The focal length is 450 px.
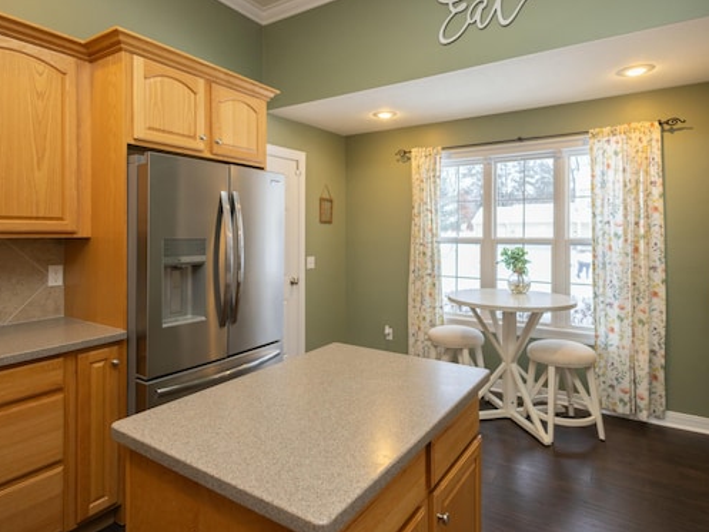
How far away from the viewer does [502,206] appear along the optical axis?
392 centimetres

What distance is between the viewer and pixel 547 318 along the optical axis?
3.72 metres

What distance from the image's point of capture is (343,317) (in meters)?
4.60

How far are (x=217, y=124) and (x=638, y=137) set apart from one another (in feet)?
9.51

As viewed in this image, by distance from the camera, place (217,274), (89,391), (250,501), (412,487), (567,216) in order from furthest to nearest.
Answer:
(567,216)
(217,274)
(89,391)
(412,487)
(250,501)

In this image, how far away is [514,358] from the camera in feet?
10.6

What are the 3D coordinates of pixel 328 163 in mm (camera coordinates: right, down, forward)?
(-250, -1003, 4379)

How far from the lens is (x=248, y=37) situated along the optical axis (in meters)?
3.50

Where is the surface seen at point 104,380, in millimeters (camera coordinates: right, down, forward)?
(-1159, 530, 2080)

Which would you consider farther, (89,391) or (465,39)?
(465,39)

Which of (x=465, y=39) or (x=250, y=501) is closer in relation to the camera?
(x=250, y=501)

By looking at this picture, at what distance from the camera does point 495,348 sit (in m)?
3.55

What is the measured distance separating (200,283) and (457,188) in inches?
103

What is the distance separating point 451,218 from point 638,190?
58.4 inches

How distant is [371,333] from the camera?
4.50 meters

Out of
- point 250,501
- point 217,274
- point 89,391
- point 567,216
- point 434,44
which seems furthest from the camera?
point 567,216

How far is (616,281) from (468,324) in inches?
48.7

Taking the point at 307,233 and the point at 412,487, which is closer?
the point at 412,487

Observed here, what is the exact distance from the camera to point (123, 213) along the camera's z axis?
6.96 feet

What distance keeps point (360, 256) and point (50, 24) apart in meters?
3.00

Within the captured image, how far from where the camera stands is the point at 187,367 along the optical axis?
90.1 inches

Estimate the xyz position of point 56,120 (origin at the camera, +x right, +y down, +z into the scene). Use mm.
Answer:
(-1418, -692, 2136)

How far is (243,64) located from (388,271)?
2.21m
